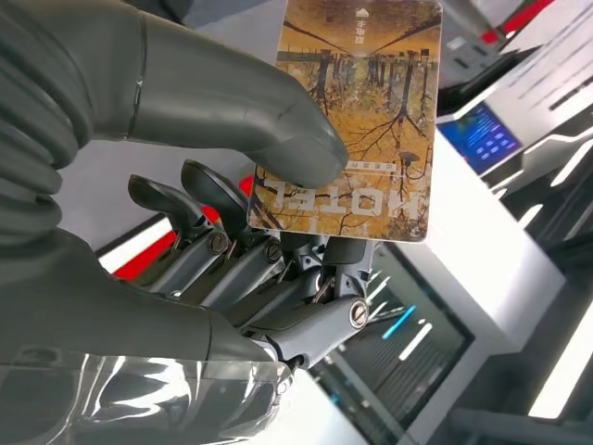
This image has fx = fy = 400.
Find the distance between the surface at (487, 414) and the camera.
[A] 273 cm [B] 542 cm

A

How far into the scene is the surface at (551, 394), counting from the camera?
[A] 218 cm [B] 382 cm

A

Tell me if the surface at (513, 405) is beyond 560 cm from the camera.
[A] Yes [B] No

B

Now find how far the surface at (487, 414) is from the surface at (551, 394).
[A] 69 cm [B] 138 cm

A

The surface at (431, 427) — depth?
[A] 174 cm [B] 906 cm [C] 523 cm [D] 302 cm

D

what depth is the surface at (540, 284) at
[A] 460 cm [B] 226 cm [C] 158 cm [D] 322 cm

D

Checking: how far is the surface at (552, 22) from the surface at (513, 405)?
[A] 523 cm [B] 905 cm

A

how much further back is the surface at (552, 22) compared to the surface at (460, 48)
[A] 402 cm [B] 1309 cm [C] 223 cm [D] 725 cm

A

